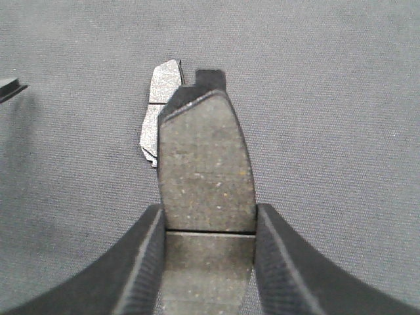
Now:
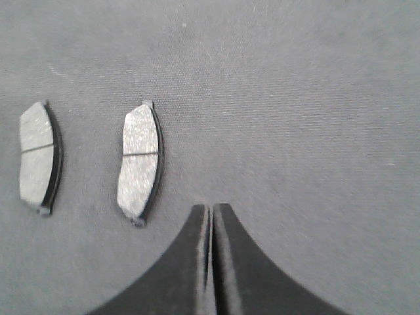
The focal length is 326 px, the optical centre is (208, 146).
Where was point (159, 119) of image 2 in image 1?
[184, 76]
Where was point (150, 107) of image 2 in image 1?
[177, 64]
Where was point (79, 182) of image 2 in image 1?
[106, 124]
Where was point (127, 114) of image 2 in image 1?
[156, 67]
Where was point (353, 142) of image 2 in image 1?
[361, 113]
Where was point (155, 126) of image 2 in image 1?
[180, 80]
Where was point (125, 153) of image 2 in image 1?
[150, 101]
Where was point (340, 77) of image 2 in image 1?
[357, 54]
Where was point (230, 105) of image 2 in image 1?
[251, 69]
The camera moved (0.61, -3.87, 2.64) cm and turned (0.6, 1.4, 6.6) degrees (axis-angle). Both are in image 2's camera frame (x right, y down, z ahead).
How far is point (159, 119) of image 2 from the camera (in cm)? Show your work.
Same point in image 1: (184, 76)
Lens distortion: small
Corrected for the turn = (184, 76) rotated by (-0.6, -1.4, -6.6) degrees = (168, 83)
Parallax in y = 83 - 119 = -36 px
Pixels from centre = 83 - 146 = -63 px
Depth = (focal length * move down - pixels from centre * move ahead) / parallax = (326 * (-3.87) - (-63) * 2.64) / (-36) = (-1261.62 - (-166.32)) / (-36) = -1095.3 / (-36) = 30.4 cm
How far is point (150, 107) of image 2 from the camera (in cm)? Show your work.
Same point in image 1: (177, 64)
Lens distortion: small
Corrected for the turn = (177, 64) rotated by (-0.6, -1.4, -6.6) degrees = (160, 72)
Parallax in y = 72 - 107 = -35 px
Pixels from centre = 72 - 146 = -74 px
Depth = (focal length * move down - pixels from centre * move ahead) / parallax = (326 * (-3.87) - (-74) * 2.64) / (-35) = (-1261.62 - (-195.36)) / (-35) = -1066.26 / (-35) = 30.5 cm
